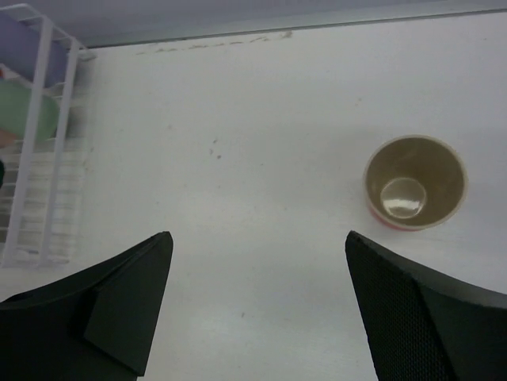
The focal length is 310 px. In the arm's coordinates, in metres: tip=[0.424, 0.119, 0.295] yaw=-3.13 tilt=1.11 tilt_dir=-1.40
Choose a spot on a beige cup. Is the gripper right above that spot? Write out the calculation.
Beige cup: pixel (416, 182)
Spot straight below the gripper: (325, 252)
Error right in the image: about 0.116 m
Error up in the image: about 0.081 m
Image right, in the arm's axes = (cos(yaw), sin(yaw)) = (cos(-3.13), sin(-3.13)) = (-1.000, -0.012)
Image up, in the arm's axes = (-sin(yaw), cos(yaw)) = (0.012, -1.000)
Move = error right * image right + error up * image up = 0.116 * (-1.000, -0.012) + 0.081 * (0.012, -1.000) = (-0.115, -0.082) m
Goal = tip + move = (0.424, 0.119) + (-0.115, -0.082) = (0.309, 0.037) m
Length of the move = sqrt((-0.115)^2 + (-0.082)^2) = 0.141 m
Lined up (within 0.02 m)? 0.141 >= 0.02, so no
